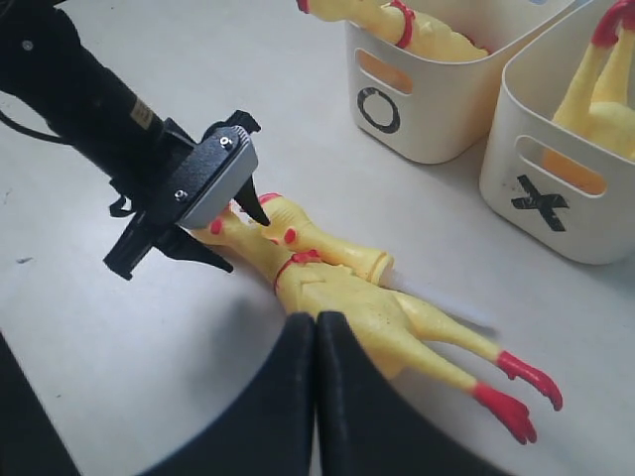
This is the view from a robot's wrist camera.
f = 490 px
distance from camera to the spot at pixel 482,30? Tell me briefly.

About 25.8in from the camera.

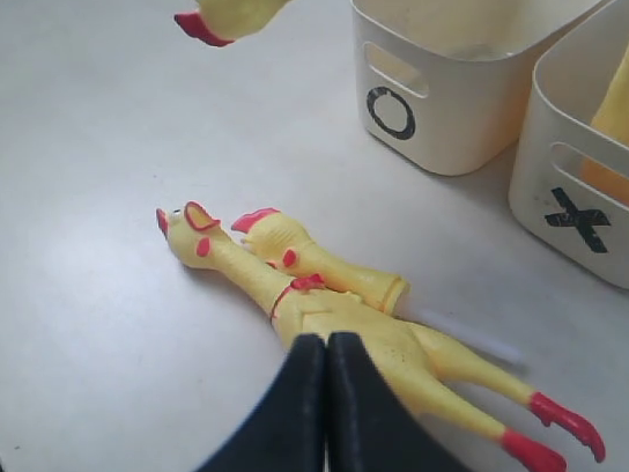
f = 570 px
distance from camera to the spot at pixel 495,348? Tell me briefly.

About 17.3in from the camera.

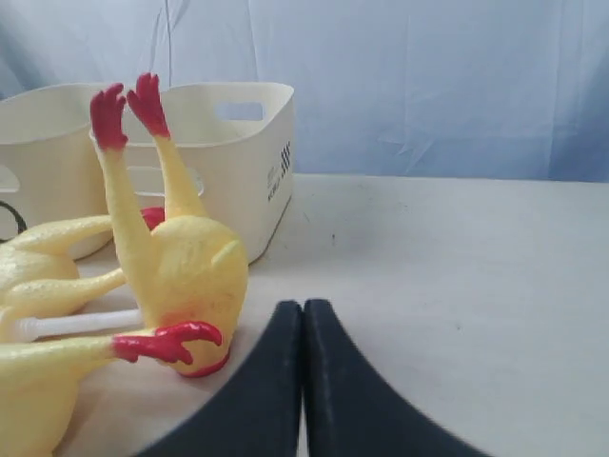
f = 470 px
distance from camera to the spot at pixel 166,89? Tell me briefly.

About 24.4in from the camera.

